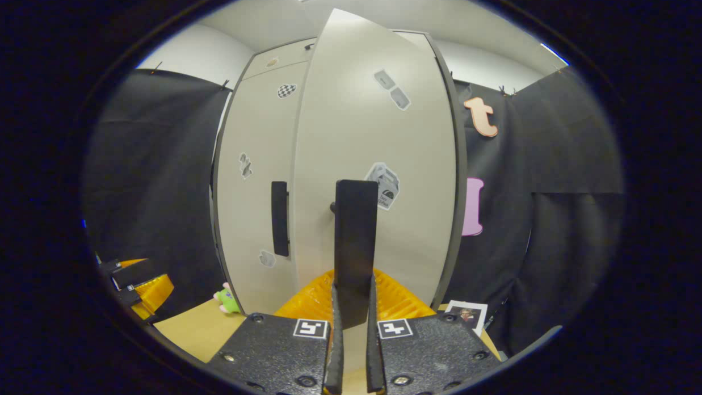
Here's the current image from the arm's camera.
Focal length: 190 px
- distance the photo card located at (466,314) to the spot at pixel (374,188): 72 cm
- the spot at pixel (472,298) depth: 73 cm
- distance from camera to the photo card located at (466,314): 43 cm
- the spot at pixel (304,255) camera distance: 32 cm
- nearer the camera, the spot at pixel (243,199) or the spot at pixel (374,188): The spot at pixel (374,188)
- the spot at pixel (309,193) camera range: 31 cm
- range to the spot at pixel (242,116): 34 cm
